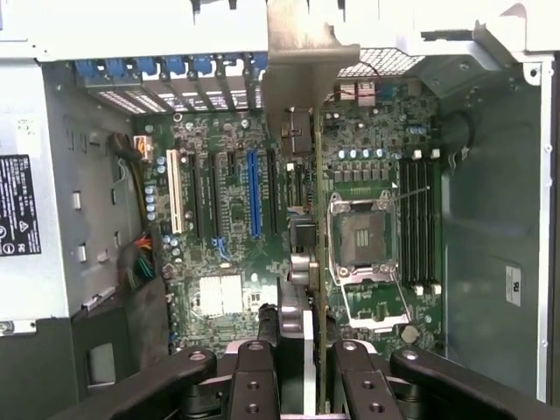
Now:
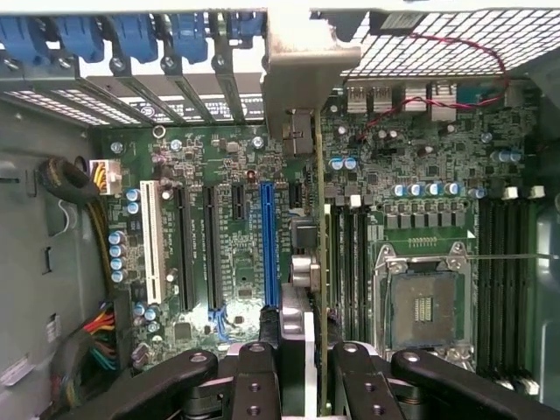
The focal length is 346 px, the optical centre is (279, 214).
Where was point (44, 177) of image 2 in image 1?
[112, 144]
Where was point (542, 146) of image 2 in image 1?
[438, 122]
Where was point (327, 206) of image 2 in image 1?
[291, 164]
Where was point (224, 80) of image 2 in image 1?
[221, 83]
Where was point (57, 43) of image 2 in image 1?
[130, 65]
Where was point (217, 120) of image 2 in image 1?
[217, 108]
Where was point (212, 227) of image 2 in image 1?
[214, 181]
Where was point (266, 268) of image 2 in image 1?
[252, 209]
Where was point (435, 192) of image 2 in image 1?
[366, 155]
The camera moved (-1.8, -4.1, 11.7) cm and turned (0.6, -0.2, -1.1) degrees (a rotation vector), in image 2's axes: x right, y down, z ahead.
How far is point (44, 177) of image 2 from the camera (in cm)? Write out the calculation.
Same point in image 1: (112, 144)
Lens distortion: small
With the camera's turn undone = (112, 144) rotated by (-0.6, 0.2, 1.1) degrees = (115, 145)
Parallax in x = 115 − 44 = 71 px
Pixels from centre = 115 − 279 = -164 px
Depth = (focal length × move right − pixels from centre × move ahead) / parallax = (346 × (-1.8) − (-164) × 11.7) / 71 = (-622.8 − (-1918.8)) / 71 = 1296 / 71 = 18.3 cm
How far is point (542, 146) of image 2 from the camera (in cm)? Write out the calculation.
Same point in image 1: (438, 122)
Lens distortion: small
With the camera's turn undone = (438, 122) rotated by (-0.6, 0.2, 1.1) degrees = (441, 129)
Parallax in x = 441 − 542 = -101 px
Pixels from centre = 441 − 279 = 162 px
Depth = (focal length × move right − pixels from centre × move ahead) / parallax = (346 × (-1.8) − 162 × 11.7) / (-101) = (-622.8 − 1895.4) / (-101) = -2518.2 / (-101) = 24.9 cm
